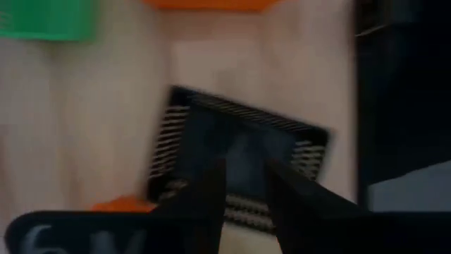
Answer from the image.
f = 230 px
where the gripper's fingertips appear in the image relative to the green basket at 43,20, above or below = below
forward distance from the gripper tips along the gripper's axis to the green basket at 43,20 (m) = 0.166
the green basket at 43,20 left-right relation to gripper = left
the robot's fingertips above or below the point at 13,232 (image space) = above
